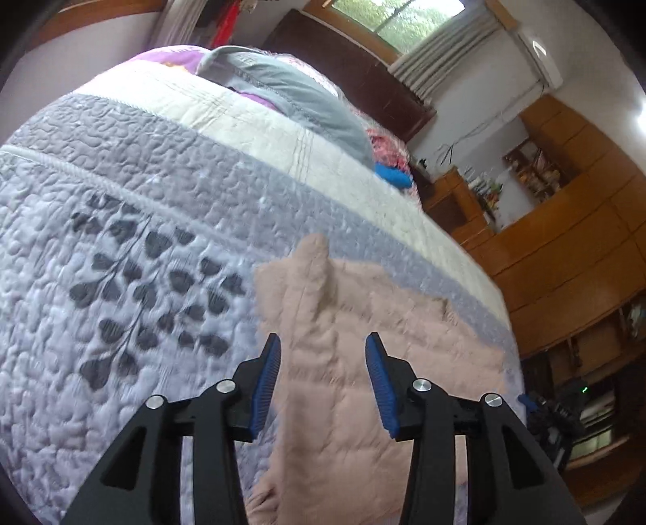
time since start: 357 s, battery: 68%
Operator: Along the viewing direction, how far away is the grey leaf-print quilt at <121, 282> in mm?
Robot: 147
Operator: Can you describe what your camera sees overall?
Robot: You are looking at a bedroom from a tilted angle, with a large bed covered in grey and white quilted bedding and a pinkish-beige padded item lying on it. Wooden cabinets and shelves stand on the right, and a window with greenery outside is at the top. Your black gripper fingers with blue pads show at the bottom.
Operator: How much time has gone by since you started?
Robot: It has been 357 s since the start.
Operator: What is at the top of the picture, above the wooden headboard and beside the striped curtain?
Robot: A window
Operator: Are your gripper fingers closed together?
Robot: No, they are apart.
